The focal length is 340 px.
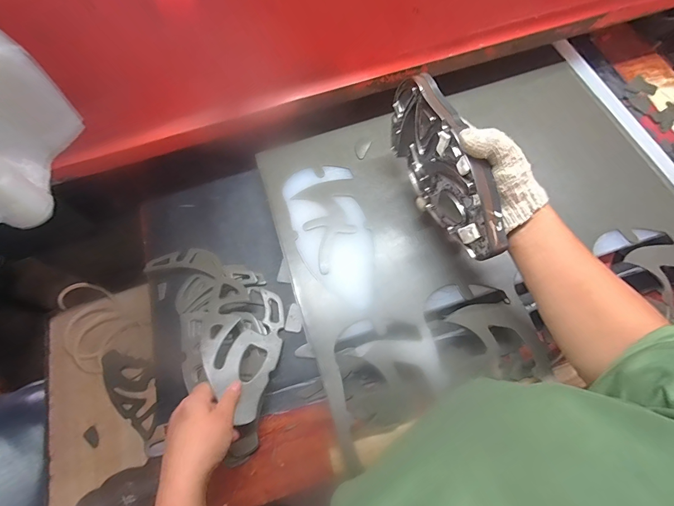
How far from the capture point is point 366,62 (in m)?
0.509

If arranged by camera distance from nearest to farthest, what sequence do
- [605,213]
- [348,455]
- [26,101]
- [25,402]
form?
[26,101]
[348,455]
[605,213]
[25,402]

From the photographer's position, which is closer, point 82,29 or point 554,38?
point 82,29

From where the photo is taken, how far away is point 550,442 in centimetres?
21.5

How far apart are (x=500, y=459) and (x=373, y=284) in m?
0.262

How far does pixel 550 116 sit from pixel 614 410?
512mm

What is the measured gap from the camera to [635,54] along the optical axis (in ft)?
2.203

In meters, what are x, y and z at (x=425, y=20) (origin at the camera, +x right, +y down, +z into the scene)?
(0.123, -0.323, 0.478)

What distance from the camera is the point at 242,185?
0.576 meters

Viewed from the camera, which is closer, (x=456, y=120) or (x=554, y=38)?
(x=456, y=120)

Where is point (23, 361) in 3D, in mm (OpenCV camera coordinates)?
(-1149, 396, 1259)

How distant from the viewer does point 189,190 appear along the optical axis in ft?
1.935

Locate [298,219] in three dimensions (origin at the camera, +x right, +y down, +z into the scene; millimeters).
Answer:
(-58, -50, 513)

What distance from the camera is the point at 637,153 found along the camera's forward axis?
0.527m

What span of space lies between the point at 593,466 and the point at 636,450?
0.025 m

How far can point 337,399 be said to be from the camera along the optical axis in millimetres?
412

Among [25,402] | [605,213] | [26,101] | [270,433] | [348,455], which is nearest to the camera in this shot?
[26,101]

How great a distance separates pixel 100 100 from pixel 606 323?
24.60 inches

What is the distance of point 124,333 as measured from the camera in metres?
0.766

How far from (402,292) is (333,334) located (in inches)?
4.20

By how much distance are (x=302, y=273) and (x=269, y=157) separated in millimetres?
210

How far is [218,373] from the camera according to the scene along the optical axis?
427 mm

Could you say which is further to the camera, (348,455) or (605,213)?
(605,213)
